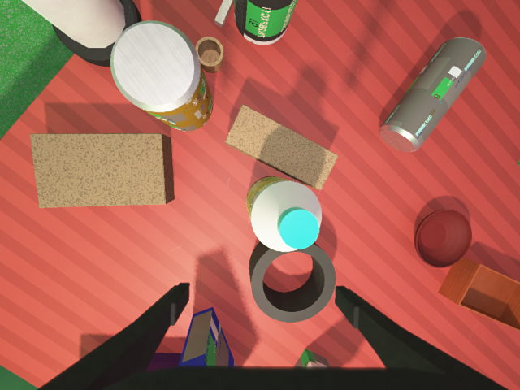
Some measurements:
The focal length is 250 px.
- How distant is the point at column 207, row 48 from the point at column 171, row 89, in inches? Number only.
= 5.5
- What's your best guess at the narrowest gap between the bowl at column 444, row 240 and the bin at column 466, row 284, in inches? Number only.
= 0.5
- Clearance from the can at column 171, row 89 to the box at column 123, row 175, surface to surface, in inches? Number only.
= 0.5
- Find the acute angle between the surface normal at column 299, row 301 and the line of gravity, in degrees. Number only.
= 90
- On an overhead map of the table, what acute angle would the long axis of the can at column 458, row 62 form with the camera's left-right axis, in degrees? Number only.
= 54
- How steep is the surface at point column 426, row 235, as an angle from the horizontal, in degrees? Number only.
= 1
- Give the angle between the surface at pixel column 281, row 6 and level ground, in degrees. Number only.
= 90
